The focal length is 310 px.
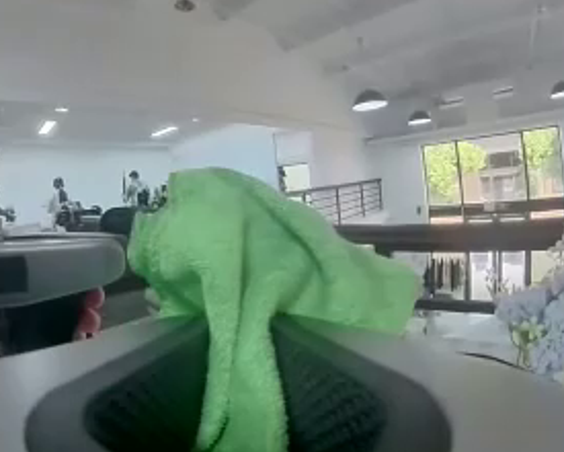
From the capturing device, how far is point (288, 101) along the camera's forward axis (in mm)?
4374

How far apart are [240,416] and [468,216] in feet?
22.363

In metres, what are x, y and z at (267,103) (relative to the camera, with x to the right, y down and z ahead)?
(-0.178, -1.704, 4.105)

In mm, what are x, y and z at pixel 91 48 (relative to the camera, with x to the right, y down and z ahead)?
(-1878, -1712, 2365)

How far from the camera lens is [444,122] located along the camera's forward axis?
17.416ft

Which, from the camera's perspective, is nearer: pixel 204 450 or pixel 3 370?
pixel 3 370

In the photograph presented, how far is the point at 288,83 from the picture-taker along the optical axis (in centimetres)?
433.0

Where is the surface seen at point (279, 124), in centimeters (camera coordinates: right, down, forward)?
(-1.0, -150.3, 443.8)

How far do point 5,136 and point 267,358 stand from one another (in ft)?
15.104

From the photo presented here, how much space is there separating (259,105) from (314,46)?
1358 millimetres

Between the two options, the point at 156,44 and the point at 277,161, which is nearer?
the point at 156,44

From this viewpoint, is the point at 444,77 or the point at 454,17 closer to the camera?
the point at 454,17

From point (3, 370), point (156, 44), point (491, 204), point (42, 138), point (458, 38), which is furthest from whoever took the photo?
point (491, 204)

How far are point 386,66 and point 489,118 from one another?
2070 mm

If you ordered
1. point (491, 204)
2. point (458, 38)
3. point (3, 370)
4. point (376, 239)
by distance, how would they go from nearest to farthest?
point (3, 370) → point (376, 239) → point (458, 38) → point (491, 204)

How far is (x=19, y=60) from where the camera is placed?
1920 mm

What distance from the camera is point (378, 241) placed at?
0.938m

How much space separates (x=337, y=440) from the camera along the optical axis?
3.22 inches

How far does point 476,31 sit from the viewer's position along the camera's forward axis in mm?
3637

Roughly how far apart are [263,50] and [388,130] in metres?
3.231

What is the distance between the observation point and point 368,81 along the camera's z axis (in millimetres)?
5243

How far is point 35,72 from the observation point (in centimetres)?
205.6

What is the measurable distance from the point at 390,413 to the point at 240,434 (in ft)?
0.215
